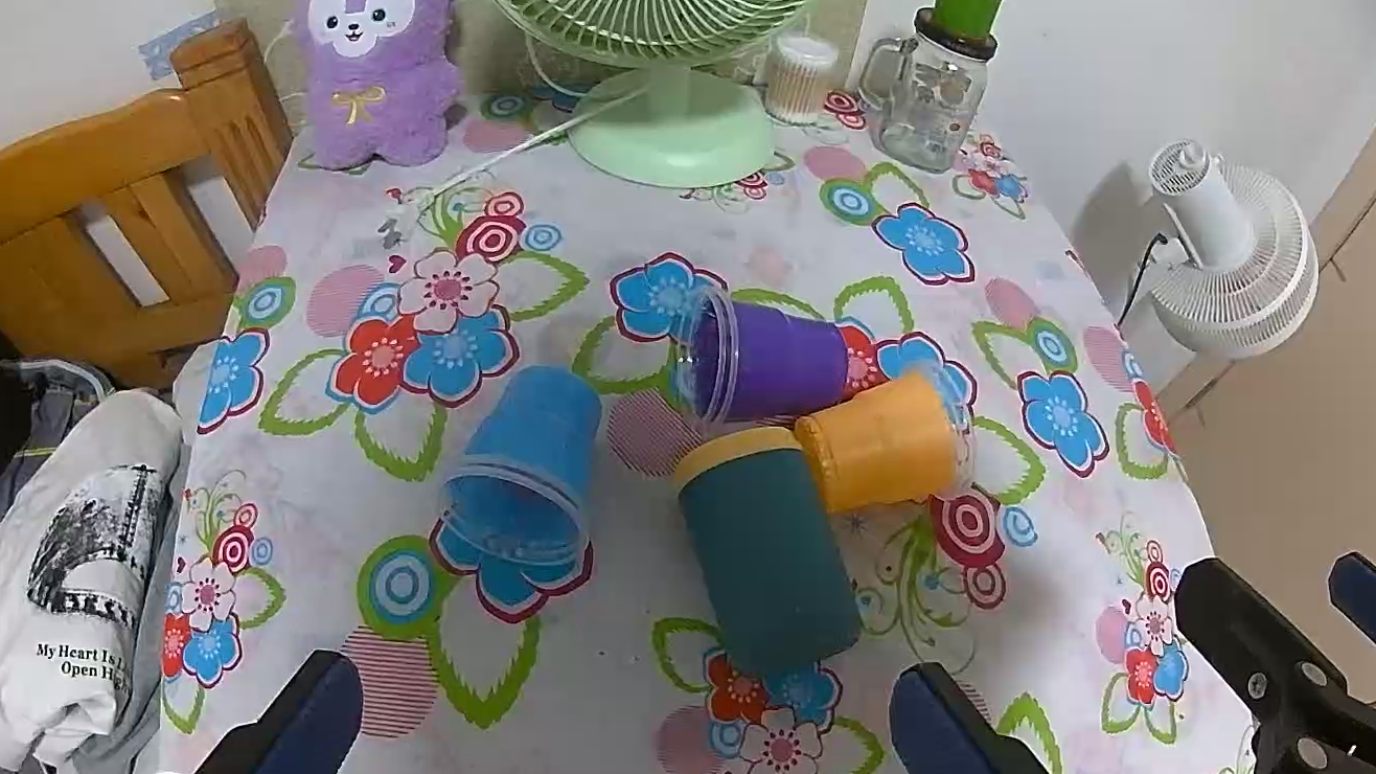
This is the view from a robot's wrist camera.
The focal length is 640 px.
Suppose the orange cup located at (x=897, y=445) gets bumped rightward in the photo. Does that move it toward the centre?

No.

If I put my fingers on the right side of the orange cup located at (x=897, y=445), from the camera's view, are they between the orange cup located at (x=897, y=445) and the purple plush toy?

No.

If the gripper ignored the item closer to the image's bottom edge, which of the purple cup located at (x=747, y=360) or the blue cup located at (x=520, y=477) would it pick?

The purple cup.

After rotating the photo 90 degrees clockwise, is the purple plush toy higher or lower than the green cap located at (x=967, y=5)?

Higher.

If I exchange the positions of the green cap located at (x=967, y=5) and the purple cup located at (x=747, y=360), which way does the purple cup located at (x=747, y=360) travel in this photo, left or right?

Right.

If a line-scan sensor read this frame column by column starting from the left edge, which would it capture first, the purple cup located at (x=747, y=360) or the blue cup located at (x=520, y=477)?

The blue cup.

